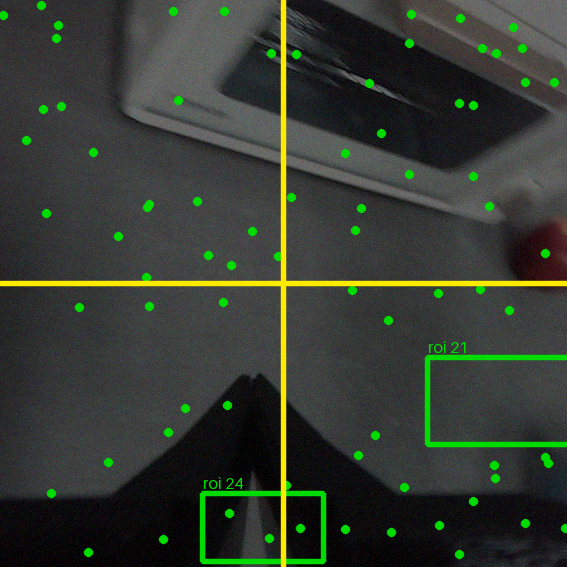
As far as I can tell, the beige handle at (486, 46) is 0.274 m from the camera.
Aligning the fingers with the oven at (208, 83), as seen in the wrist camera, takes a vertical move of 0.072 m up.
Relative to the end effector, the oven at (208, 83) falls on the left.
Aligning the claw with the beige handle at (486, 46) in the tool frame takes 0.120 m to the right and 0.089 m up.
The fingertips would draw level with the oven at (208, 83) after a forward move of 0.238 m.
